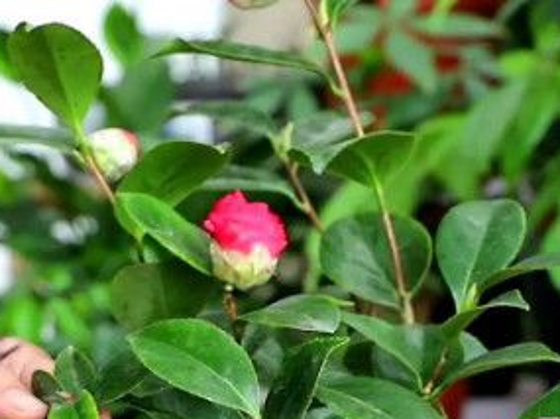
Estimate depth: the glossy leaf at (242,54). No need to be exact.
Around 78 centimetres
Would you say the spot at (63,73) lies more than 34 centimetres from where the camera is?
Yes
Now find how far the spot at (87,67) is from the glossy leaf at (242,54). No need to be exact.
Around 7 centimetres
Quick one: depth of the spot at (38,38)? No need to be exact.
Around 75 centimetres
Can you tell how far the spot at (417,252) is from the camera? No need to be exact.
Around 80 centimetres
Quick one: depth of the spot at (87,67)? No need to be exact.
Around 76 centimetres
